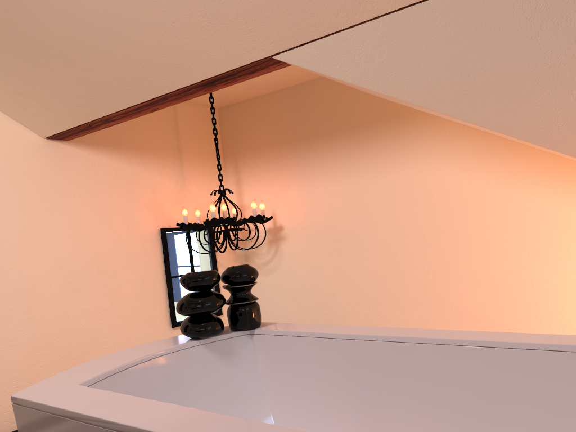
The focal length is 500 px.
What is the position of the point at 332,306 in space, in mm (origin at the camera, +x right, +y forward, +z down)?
(285, 3222, 455)

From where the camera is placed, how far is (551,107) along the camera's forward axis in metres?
1.44

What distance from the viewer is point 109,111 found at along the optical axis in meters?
2.24

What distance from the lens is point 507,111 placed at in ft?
4.94

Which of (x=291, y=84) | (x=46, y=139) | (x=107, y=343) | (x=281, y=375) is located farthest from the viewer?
(x=291, y=84)

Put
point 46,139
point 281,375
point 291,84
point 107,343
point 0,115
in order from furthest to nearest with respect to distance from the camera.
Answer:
point 291,84
point 107,343
point 46,139
point 0,115
point 281,375

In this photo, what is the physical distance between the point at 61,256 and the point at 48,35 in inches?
46.2

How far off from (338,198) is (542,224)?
1.16 metres

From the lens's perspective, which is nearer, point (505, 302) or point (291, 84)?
point (505, 302)

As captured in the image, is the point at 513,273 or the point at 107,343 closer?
the point at 513,273

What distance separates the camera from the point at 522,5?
1310 millimetres

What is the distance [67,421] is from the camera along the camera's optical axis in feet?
3.12

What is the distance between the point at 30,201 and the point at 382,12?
1.95 meters

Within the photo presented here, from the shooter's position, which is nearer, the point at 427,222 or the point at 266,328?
the point at 266,328

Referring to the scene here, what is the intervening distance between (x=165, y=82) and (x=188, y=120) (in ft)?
4.93

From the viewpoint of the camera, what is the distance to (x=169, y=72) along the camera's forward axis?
1.91 m

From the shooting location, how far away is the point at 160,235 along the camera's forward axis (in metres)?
3.15

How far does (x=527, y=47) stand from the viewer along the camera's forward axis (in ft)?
4.49

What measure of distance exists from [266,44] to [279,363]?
1.05 metres

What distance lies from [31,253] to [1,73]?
86 cm

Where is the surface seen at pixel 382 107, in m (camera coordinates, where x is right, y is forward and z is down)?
(0.55, 2.93, -0.76)

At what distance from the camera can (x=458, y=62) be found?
1.47m

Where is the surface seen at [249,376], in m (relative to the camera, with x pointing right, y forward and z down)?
(-0.12, 1.55, 0.44)
